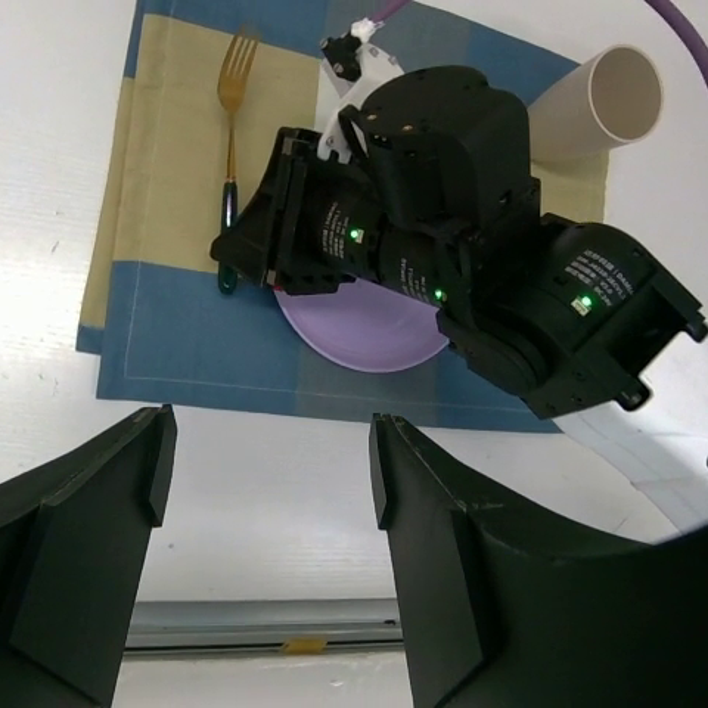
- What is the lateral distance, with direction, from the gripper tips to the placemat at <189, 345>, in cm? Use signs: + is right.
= -7.9
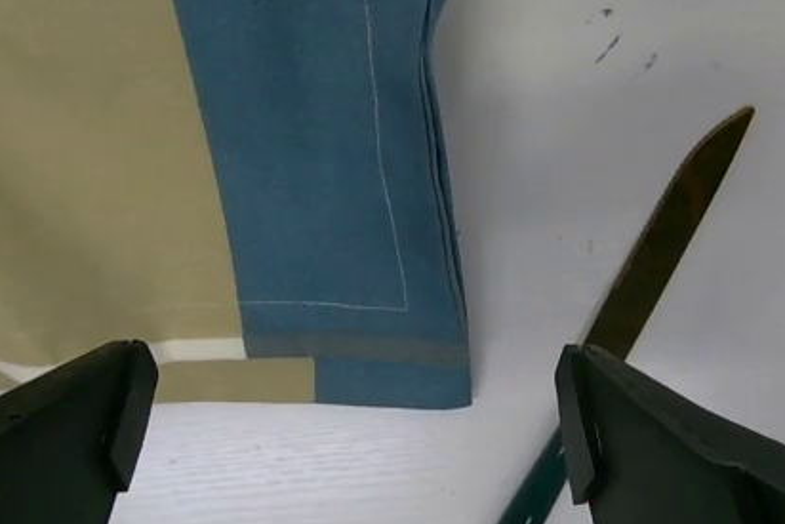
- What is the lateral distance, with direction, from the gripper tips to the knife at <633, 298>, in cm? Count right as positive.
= +9.4
